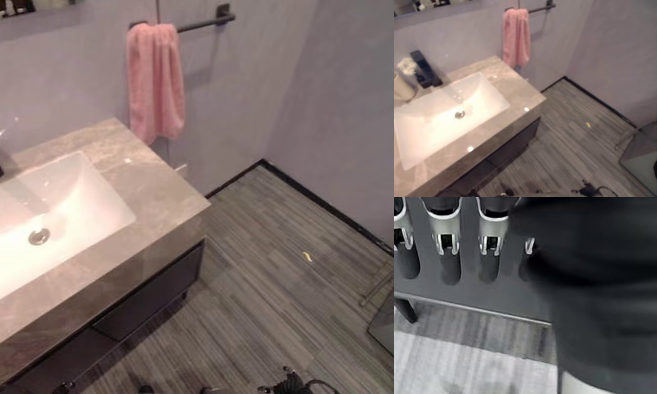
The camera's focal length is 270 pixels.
How far is the spot at 572,338 from where the picture was taken?
1. 2.6 centimeters
2. 4.5 centimeters
3. 7.8 centimeters
3

Say the depth of the spot at 540,378.
1. 61.9 centimeters
2. 29.9 centimeters
1

Taking the spot at 583,307 as the closer one, how much farther is the spot at 427,338?
1. 83.8 centimeters
2. 57.5 centimeters
2

Could you estimate how far the spot at 651,275 is from the camera?
1. 9.1 centimeters
2. 4.4 centimeters
2

Depth reading at the spot at 626,368?
1. 5.3 centimeters
2. 7.8 centimeters
2

Estimate depth: the spot at 635,225.
1. 4.6 centimeters
2. 3.2 centimeters
1

